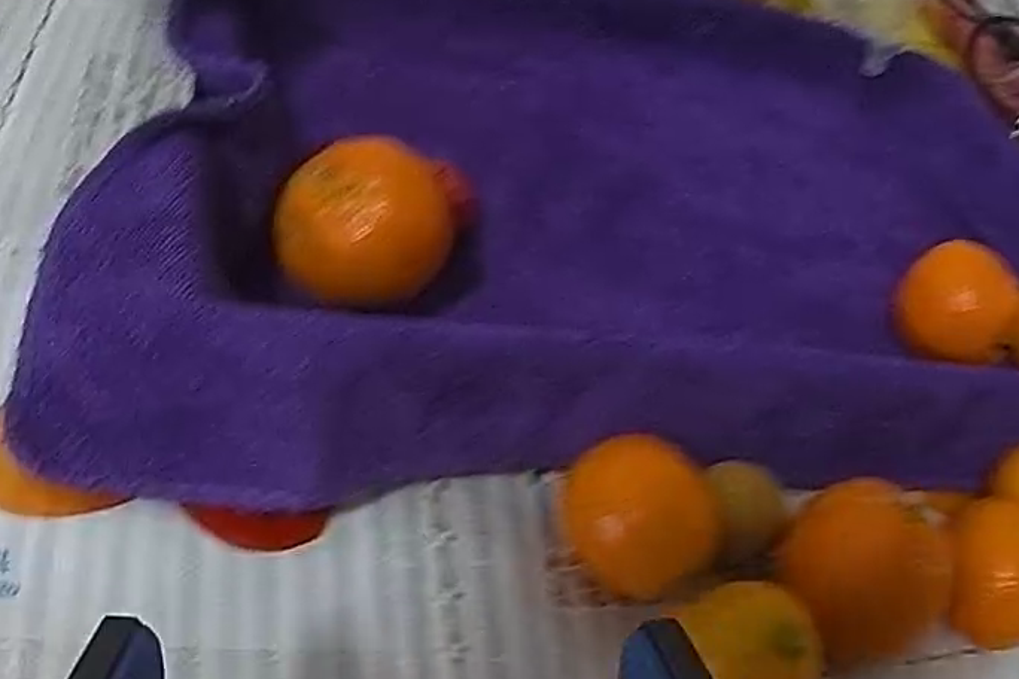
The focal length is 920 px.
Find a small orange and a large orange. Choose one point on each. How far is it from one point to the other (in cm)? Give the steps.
Small orange: at (641, 523), depth ≈ 18.0 cm
Large orange: at (359, 221), depth ≈ 20.5 cm
Offset in the image plane ≈ 8.8 cm
Depth offset = 20.5 - 18.0 = 2.5 cm
Total distance = √(offset in the image plane² + depth offset²) = √(8.8² + 2.5²) = 9.1 cm
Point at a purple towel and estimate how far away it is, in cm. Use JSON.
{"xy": [706, 206], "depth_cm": 28.8}
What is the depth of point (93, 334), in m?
0.181
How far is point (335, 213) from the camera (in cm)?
20.6
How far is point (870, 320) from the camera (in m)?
0.269
